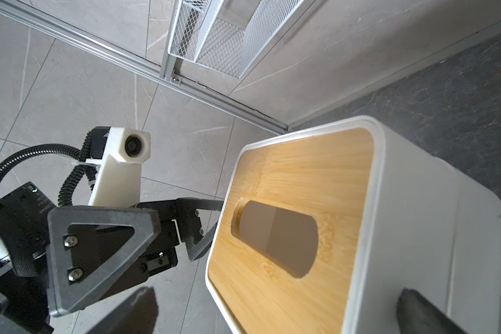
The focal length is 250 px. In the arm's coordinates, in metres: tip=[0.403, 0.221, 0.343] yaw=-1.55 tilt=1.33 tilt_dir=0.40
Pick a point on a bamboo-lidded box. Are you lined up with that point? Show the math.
Bamboo-lidded box: pixel (351, 218)
Where the gripper would land, going straight down: (318, 305)
Offset right in the image ≈ 0.025 m
Offset up in the image ≈ 0.026 m
Image right, in the arm's axes = (cos(yaw), sin(yaw)) = (cos(-1.55), sin(-1.55)) = (0.021, -1.000)
Image up, in the arm's axes = (-sin(yaw), cos(yaw)) = (1.000, 0.021)
Move = offset right * image right + offset up * image up = 0.025 * (0.021, -1.000) + 0.026 * (1.000, 0.021) = (0.027, -0.024) m
New position = tip + move = (0.403, 0.221) + (0.027, -0.024) = (0.430, 0.197) m
Length of the move = sqrt(0.027^2 + (-0.024)^2) = 0.036 m
Lined up (within 0.02 m)? 0.036 >= 0.02, so no
